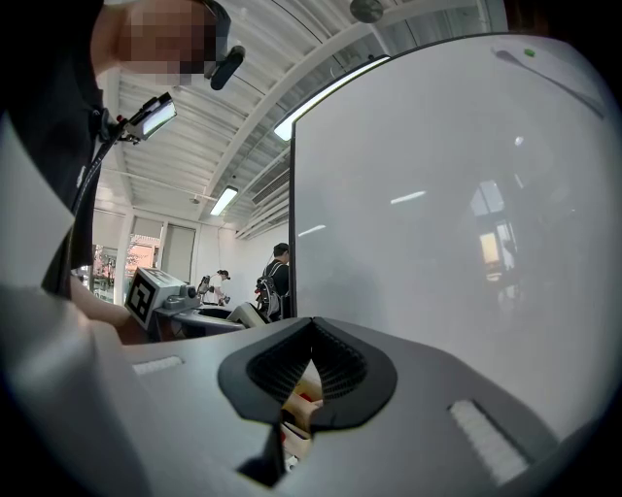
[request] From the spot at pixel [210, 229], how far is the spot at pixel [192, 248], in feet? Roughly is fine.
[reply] About 2 ft, straight-line.
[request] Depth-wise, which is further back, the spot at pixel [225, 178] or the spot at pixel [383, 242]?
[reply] The spot at pixel [225, 178] lies farther out.
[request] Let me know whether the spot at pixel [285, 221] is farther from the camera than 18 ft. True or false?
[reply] false
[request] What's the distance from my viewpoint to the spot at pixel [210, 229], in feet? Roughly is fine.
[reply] Roughly 11 ft.
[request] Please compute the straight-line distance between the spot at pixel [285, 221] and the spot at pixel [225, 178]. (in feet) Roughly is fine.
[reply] Best guess: 5 ft.
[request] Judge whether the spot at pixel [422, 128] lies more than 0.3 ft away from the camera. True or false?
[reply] true
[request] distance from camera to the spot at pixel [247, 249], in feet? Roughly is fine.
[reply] Depth: 13 ft.
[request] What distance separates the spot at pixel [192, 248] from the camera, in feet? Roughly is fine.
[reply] Estimated at 10 ft.
